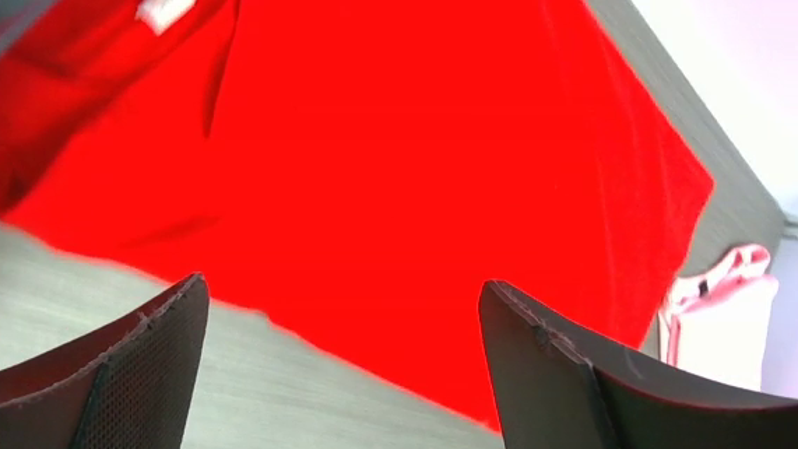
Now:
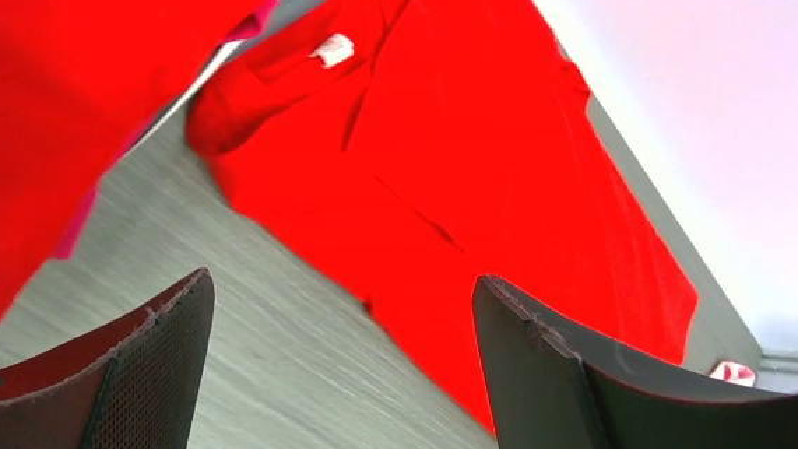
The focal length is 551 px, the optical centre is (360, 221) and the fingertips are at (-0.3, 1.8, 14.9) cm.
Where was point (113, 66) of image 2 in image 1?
out of view
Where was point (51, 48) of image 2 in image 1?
out of view
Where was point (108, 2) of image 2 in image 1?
out of view
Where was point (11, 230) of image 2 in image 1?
out of view
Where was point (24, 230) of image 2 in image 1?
out of view
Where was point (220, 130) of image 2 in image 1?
[7, 164]
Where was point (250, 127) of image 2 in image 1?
[55, 146]
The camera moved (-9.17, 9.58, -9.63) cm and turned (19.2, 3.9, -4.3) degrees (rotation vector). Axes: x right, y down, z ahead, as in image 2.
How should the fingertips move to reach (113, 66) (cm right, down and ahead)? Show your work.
In image 1: out of view, so can't triangulate
Depth ~ 16.8 cm
Right of the camera = (x - centre x) * depth / focal length = (113 - 360) * 16.8 / 551 = -7.5 cm
Down from the camera = (y - centre y) * depth / focal length = (66 - 221) * 16.8 / 551 = -4.7 cm
From the fingertips = (right, down, depth) - fingertips = (-7.5, -4.7, 16.8) - (-0.3, 1.8, 14.9) = (-7.2, -6.5, 1.9) cm
Would the fingertips close on that exact spot? no
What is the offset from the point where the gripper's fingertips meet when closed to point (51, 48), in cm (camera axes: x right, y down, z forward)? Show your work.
In image 1: out of view, so can't triangulate
Depth ~ 15.5 cm
Right of the camera = (x - centre x) * depth / focal length = (51 - 360) * 15.5 / 551 = -8.7 cm
Down from the camera = (y - centre y) * depth / focal length = (48 - 221) * 15.5 / 551 = -4.9 cm
From the fingertips = (right, down, depth) - fingertips = (-8.7, -4.9, 15.5) - (-0.3, 1.8, 14.9) = (-8.4, -6.7, 0.6) cm
Would the fingertips close on that exact spot? no
